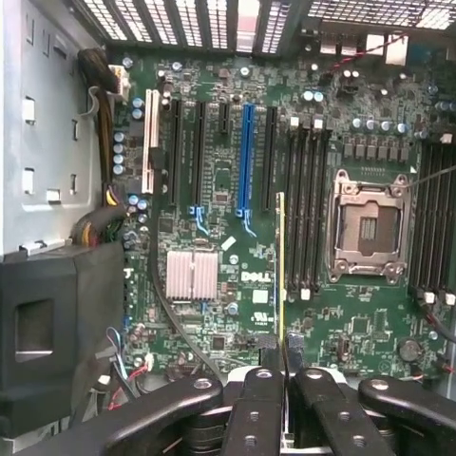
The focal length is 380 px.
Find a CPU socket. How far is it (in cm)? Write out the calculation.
Location: (369, 214)
Edge pixels: (365, 275), (371, 183)
Size in the image = sqrt((371 - 365)**2 + (275 - 183)**2) = 92 px
Physical size ~ 8.4 cm
Depth = focal length * physical size / size in the image = 380 * 8.4 / 92 = 34.7 cm
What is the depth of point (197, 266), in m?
0.330
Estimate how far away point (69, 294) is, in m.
0.214
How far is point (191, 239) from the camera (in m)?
0.335
